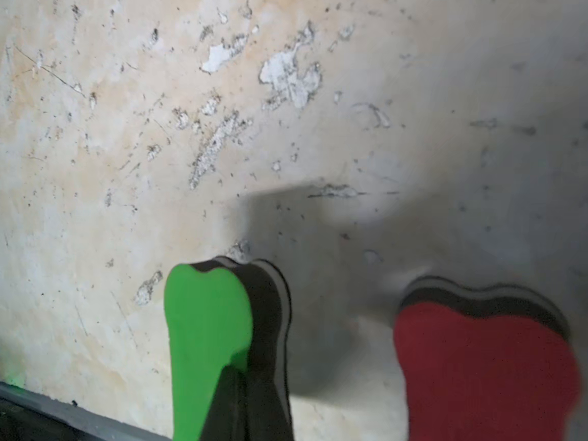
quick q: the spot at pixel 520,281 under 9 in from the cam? yes
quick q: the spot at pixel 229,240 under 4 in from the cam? no
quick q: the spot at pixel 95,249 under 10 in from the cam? yes
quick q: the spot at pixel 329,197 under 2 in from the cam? no
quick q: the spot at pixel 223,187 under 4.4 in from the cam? no
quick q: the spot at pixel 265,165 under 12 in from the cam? yes
